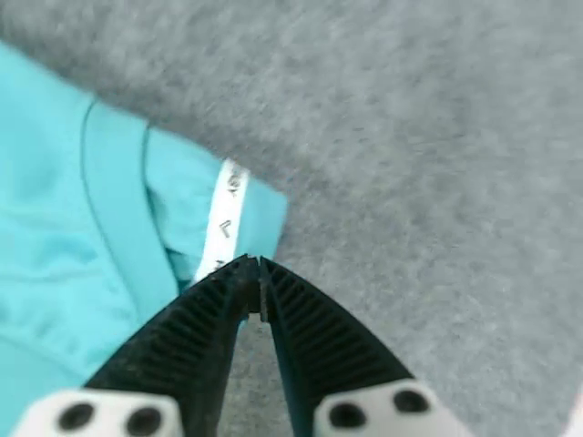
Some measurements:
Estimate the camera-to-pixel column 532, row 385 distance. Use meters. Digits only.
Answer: 0.312
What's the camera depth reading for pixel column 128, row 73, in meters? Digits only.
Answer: 0.181
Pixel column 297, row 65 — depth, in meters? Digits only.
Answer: 0.208
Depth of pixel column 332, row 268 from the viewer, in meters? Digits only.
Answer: 0.235
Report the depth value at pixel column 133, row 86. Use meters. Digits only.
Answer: 0.183
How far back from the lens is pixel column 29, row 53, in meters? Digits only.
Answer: 0.168
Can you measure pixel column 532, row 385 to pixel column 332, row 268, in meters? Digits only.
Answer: 0.202
